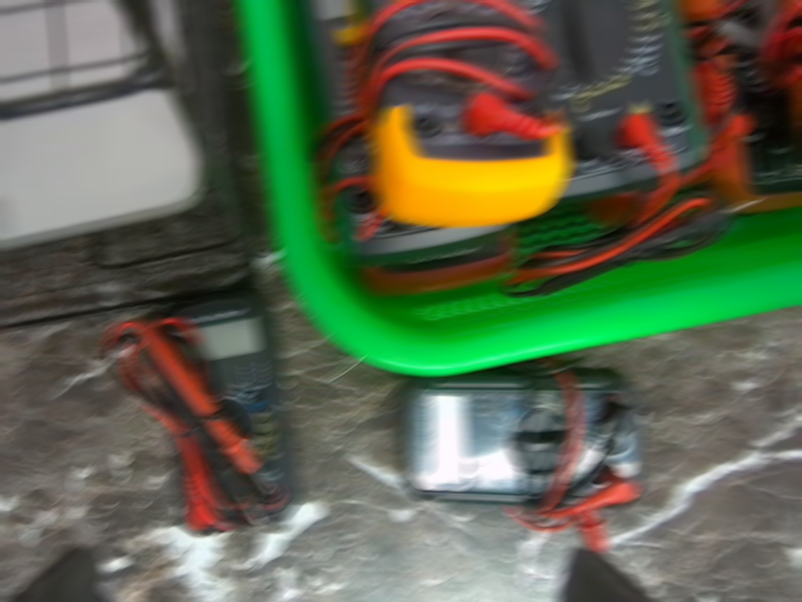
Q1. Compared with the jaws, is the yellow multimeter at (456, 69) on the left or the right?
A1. right

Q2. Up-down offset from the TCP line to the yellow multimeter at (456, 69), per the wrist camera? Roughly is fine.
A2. up by 3 inches

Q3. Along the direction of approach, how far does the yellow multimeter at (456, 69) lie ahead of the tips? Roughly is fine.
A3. around 5 inches

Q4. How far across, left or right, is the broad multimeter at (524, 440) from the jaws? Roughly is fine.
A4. right by 4 inches

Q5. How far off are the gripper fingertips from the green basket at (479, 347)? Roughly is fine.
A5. around 5 inches

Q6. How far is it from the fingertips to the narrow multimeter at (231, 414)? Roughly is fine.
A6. around 7 inches

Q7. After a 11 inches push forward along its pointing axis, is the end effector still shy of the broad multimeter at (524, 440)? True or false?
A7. false

